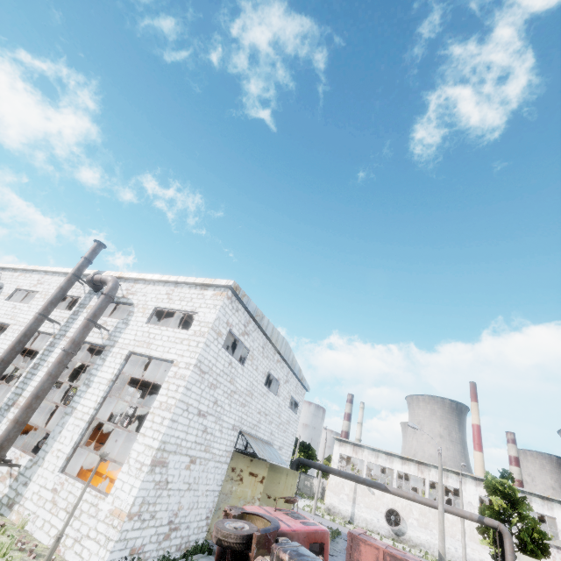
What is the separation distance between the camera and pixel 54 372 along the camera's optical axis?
42.1 feet

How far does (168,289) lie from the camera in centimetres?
1558

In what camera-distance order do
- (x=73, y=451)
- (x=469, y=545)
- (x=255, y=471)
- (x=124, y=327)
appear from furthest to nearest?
1. (x=469, y=545)
2. (x=255, y=471)
3. (x=124, y=327)
4. (x=73, y=451)

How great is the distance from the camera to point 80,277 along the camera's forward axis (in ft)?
57.0

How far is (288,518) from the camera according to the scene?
9172 mm

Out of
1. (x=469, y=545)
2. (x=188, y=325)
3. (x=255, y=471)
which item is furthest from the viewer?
(x=469, y=545)

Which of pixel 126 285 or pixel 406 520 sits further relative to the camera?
pixel 406 520

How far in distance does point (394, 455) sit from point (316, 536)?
40.6 meters

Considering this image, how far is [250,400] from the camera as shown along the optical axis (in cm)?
1734

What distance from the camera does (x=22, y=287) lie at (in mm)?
20188

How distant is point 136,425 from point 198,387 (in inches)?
988

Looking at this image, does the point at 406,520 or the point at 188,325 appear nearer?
the point at 188,325

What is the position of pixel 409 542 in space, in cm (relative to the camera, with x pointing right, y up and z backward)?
(1648, -3335, -3575)

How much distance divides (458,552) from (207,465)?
40.4 metres

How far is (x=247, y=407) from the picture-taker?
673 inches

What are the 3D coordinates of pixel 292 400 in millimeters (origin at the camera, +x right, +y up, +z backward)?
(1185, -11984, -28094)

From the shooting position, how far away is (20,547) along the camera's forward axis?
29.4 ft

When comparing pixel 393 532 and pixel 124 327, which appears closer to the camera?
pixel 124 327

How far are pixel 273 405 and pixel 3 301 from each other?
20.6 meters

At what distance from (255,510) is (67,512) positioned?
6885 mm

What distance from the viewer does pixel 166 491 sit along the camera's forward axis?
11.2 meters

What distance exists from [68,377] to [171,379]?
35.5 metres

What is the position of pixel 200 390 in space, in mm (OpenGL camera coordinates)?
(-3650, -5007, -12766)
